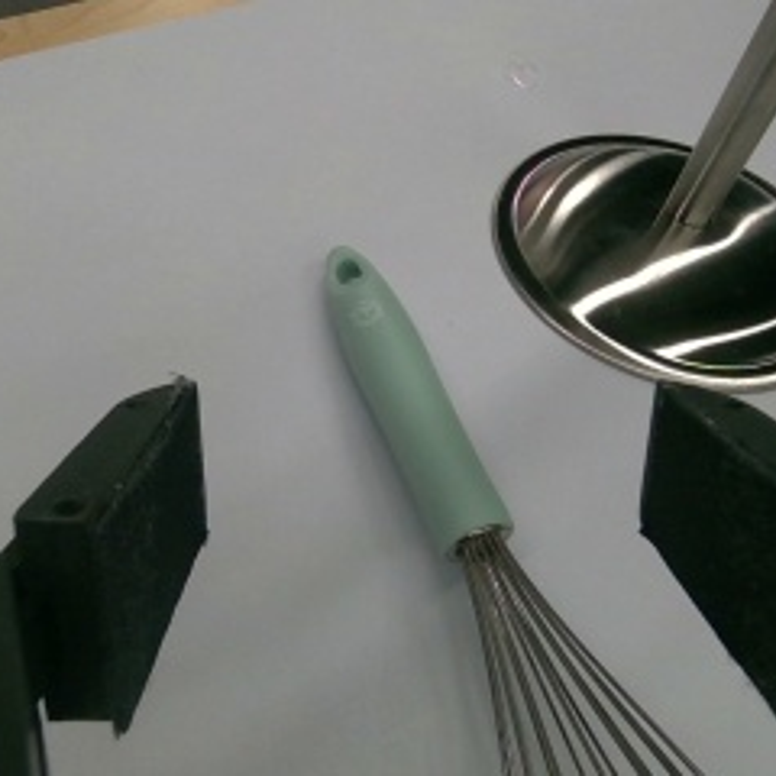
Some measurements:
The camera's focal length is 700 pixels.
From the look of it, the mint-green handle is 19.2 centimeters from the camera.
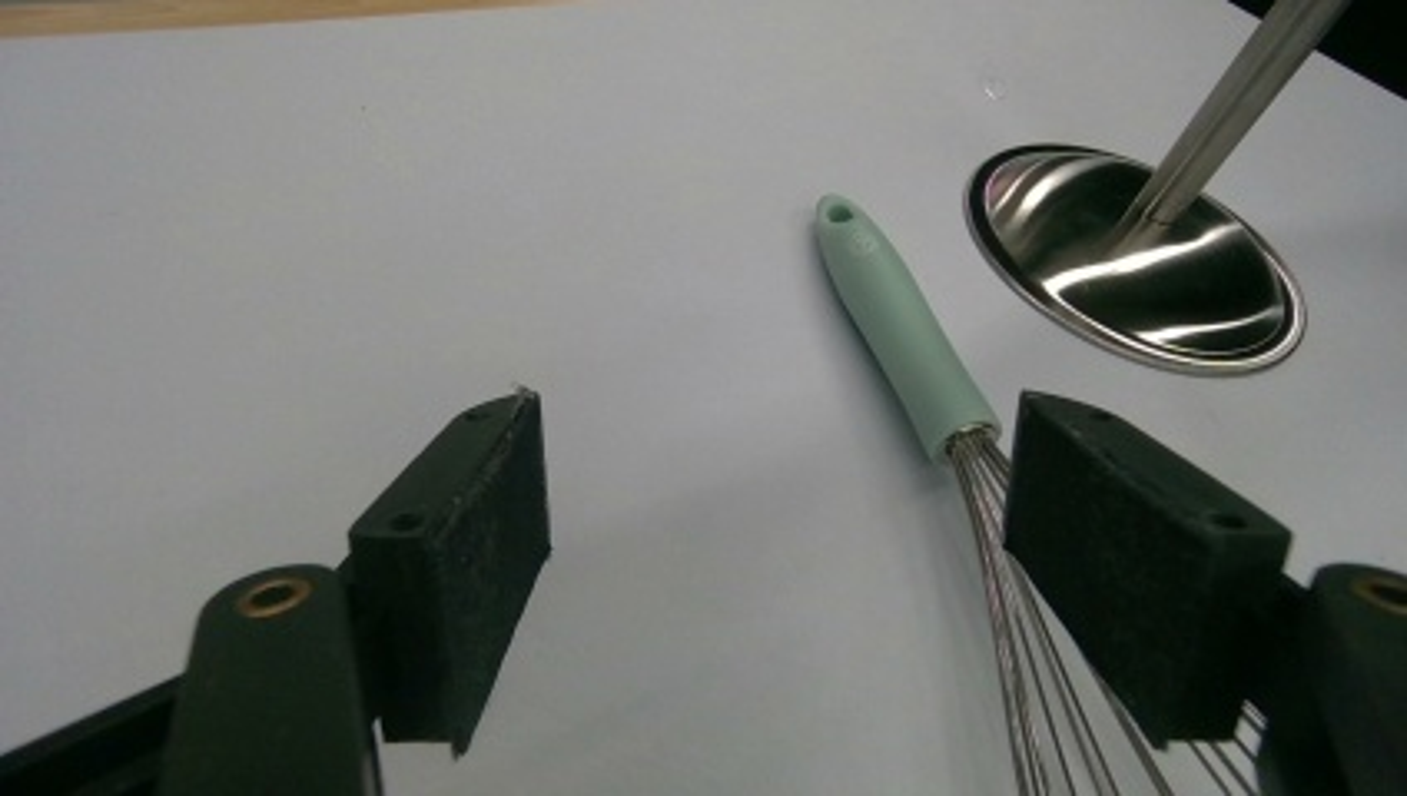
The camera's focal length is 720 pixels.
From the look of it, the mint-green handle is 20.9 centimeters from the camera.
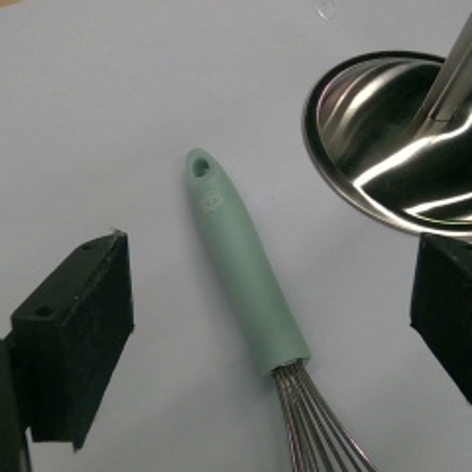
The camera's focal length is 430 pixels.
From the look of it, the whisk is 16.4 centimeters from the camera.
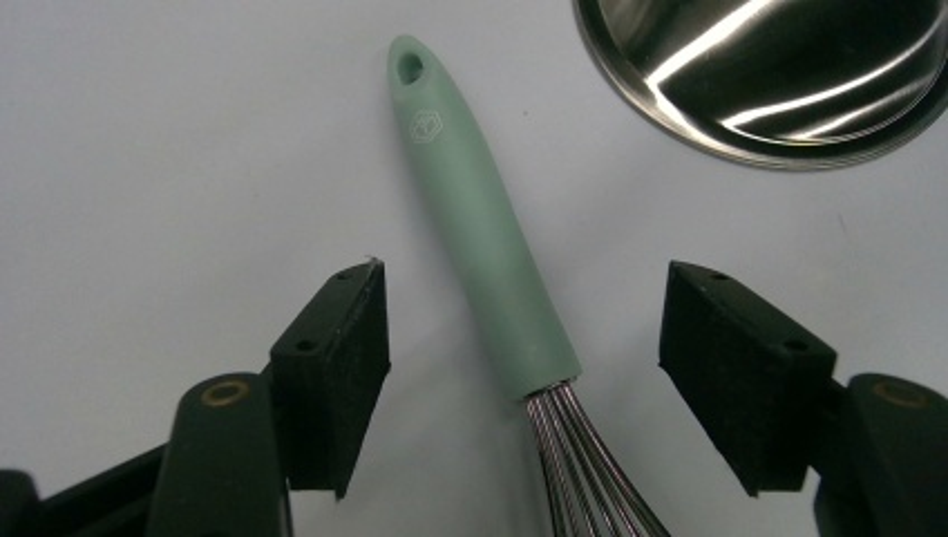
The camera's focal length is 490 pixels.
From the look of it, the whisk at pixel <598, 504> is 12.8 centimeters from the camera.
